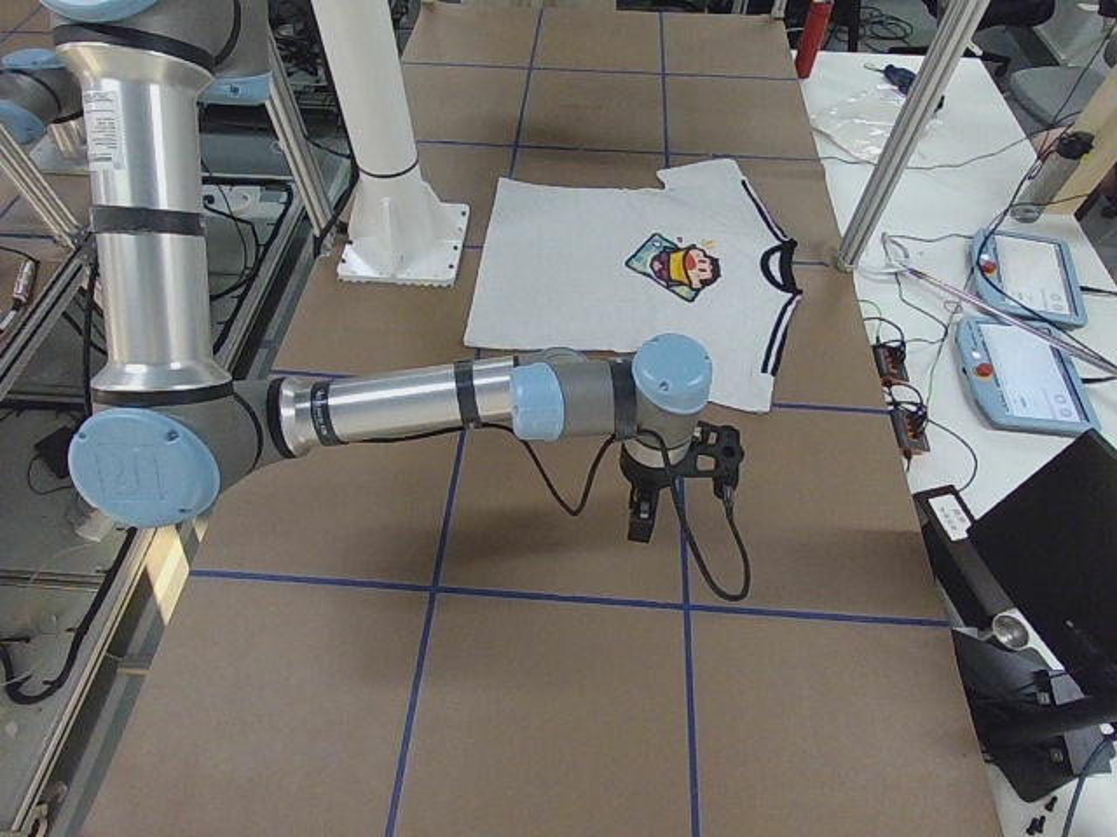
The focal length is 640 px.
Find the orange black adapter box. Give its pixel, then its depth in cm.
(889, 358), 138.3 cm
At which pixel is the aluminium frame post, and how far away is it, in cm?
(948, 35), 102.5 cm
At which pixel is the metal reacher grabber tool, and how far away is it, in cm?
(896, 255), 162.0 cm
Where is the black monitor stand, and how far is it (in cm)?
(1042, 734), 95.3 cm
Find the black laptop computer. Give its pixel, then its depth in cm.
(1046, 550), 88.0 cm
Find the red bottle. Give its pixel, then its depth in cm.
(814, 28), 199.6 cm
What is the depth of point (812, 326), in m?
1.348
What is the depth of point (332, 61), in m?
1.098
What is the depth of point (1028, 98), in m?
2.669
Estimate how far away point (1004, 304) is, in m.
1.481
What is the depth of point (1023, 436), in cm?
130.6
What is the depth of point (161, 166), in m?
0.550
